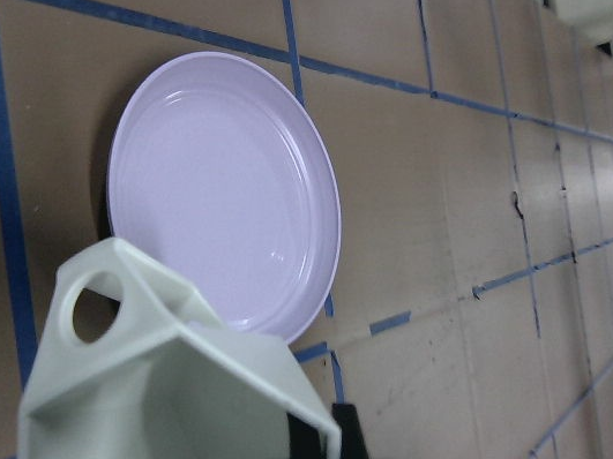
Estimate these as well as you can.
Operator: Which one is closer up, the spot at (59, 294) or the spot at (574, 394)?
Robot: the spot at (59, 294)
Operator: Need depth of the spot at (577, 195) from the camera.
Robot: about 106.8 cm
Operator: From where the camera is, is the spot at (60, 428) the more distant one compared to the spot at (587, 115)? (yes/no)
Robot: no
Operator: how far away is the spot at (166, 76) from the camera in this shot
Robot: about 31.3 cm
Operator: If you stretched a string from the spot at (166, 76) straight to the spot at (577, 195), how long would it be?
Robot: about 97.4 cm
